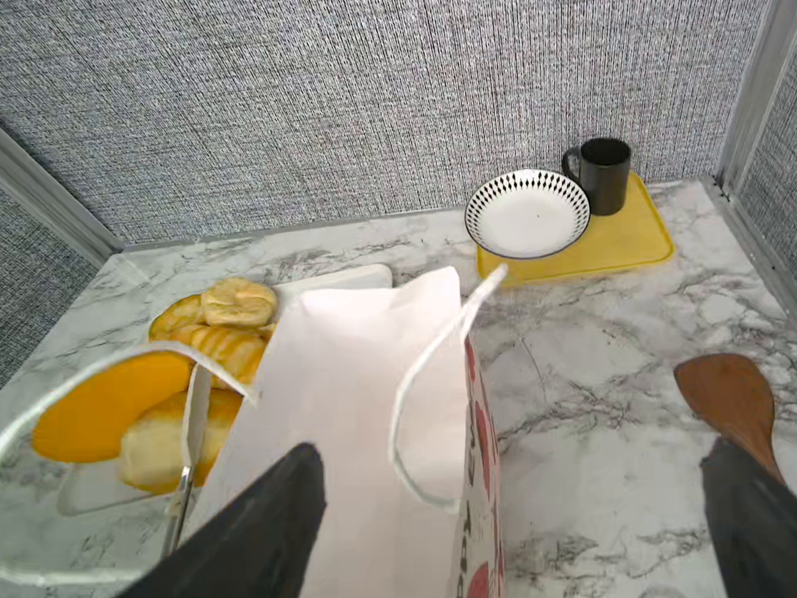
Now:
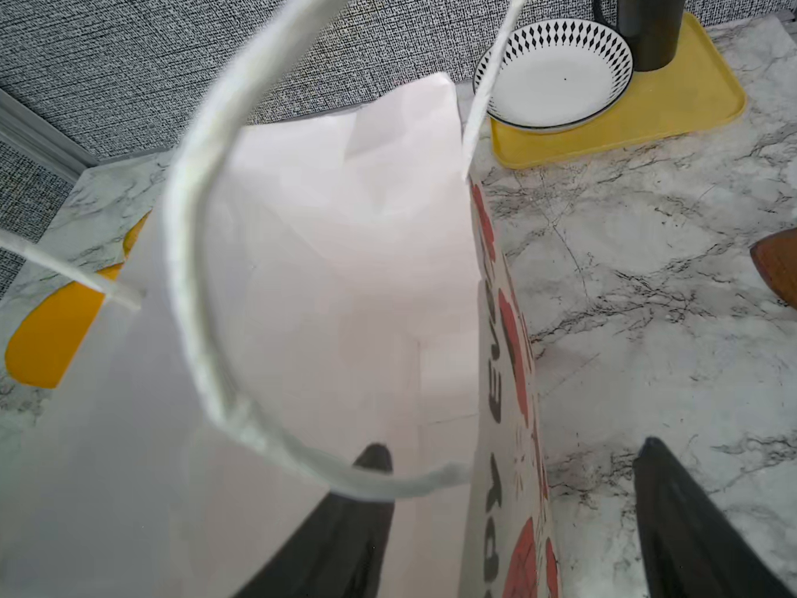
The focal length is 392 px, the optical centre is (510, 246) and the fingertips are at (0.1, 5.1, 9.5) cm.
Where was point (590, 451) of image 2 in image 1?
[541, 538]
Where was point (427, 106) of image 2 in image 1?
[442, 288]
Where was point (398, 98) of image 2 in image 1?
[423, 281]
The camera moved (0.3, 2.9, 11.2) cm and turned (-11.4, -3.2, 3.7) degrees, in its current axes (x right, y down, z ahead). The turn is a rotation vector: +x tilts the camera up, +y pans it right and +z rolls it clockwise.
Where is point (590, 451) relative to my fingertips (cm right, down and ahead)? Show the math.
Match in image 1: (541, 538)
Lens distortion: small, but non-square pixels can throw off triangulation
Depth ≈ 32.5 cm
Right of the camera ≈ 6.7 cm
Down from the camera ≈ 16.0 cm
From the fingertips = (right, down, depth) - fingertips = (6.7, 16.0, 32.5) - (0.1, 5.1, 9.5) = (6.6, 10.9, 23.0) cm
Between the fingers? no
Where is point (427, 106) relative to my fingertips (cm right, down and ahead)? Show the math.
Match in image 1: (442, 288)
Lens distortion: small, but non-square pixels can throw off triangulation
Depth ≈ 15.9 cm
Right of the camera ≈ -3.4 cm
Down from the camera ≈ -5.3 cm
From the fingertips = (right, down, depth) - fingertips = (-3.4, -5.3, 15.9) - (0.1, 5.1, 9.5) = (-3.5, -10.4, 6.4) cm
Between the fingers? no
